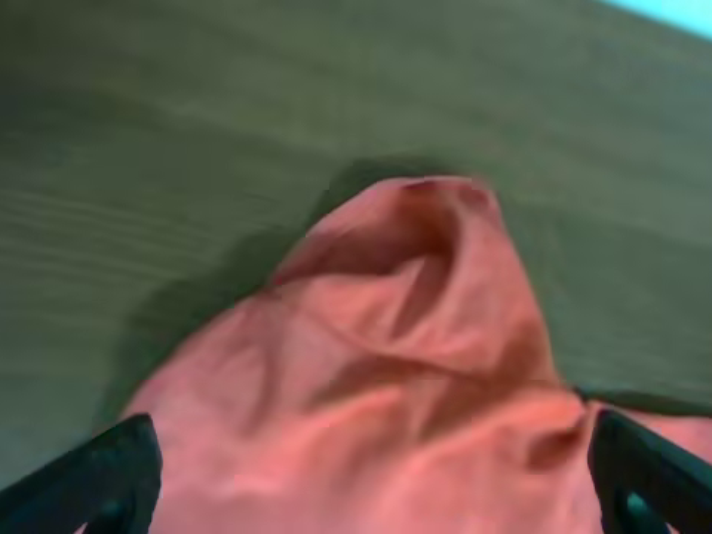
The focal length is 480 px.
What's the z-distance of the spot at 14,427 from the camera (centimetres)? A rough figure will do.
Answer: 21 centimetres
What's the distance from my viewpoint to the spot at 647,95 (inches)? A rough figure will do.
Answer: 12 inches
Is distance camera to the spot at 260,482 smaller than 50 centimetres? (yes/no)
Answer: yes
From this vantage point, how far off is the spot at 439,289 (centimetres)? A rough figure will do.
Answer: 24 centimetres
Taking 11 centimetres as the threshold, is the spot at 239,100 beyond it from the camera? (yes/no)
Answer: yes
